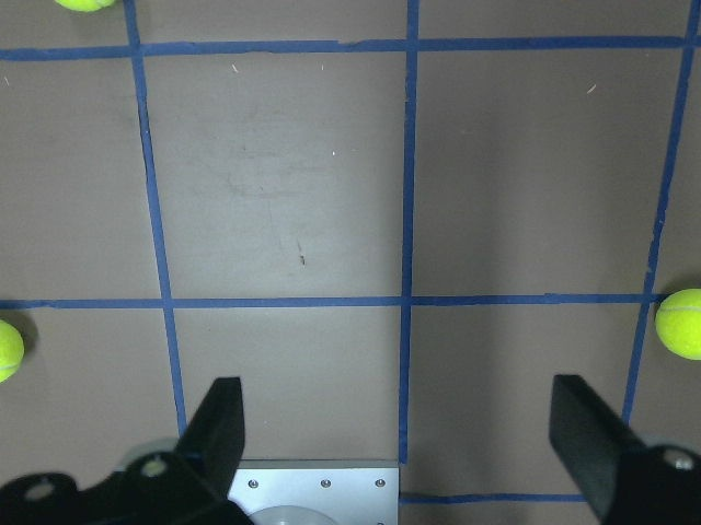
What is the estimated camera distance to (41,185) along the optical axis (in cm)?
47.7

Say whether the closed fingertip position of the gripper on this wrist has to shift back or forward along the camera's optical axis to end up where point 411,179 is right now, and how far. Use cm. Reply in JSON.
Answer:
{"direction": "forward", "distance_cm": 31.7}

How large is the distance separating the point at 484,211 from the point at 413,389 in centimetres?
20.2

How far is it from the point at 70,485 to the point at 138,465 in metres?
0.012

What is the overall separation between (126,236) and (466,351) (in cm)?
35.6

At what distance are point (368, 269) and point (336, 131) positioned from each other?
135 millimetres

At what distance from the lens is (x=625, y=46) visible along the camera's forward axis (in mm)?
441

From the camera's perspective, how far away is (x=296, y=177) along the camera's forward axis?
0.475 meters

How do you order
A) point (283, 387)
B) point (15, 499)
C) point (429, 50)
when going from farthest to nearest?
point (283, 387) → point (429, 50) → point (15, 499)

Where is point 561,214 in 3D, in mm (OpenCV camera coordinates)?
(192, -44, 486)

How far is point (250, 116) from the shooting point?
0.459 meters

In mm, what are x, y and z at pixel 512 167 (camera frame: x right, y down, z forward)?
(141, -86, 472)

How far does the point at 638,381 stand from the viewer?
1.770 ft

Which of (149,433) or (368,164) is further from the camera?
(149,433)

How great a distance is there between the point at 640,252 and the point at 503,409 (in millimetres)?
213

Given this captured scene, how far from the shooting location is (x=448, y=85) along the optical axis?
45.1 centimetres

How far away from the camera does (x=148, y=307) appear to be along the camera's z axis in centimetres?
51.5

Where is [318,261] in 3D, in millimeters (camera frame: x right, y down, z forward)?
(-40, 1, 500)

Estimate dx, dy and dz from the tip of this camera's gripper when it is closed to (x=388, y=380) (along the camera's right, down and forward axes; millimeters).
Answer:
(19, 87, 380)

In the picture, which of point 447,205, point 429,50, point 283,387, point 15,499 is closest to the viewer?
point 15,499

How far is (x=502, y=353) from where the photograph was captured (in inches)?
20.87

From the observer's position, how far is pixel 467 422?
0.555 meters

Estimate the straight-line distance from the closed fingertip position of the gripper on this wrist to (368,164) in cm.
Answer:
33.8

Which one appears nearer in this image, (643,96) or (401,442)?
(643,96)

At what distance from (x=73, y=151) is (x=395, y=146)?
0.295 metres

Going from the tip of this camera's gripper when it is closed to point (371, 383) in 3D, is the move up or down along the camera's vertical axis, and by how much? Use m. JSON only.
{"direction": "down", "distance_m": 0.091}
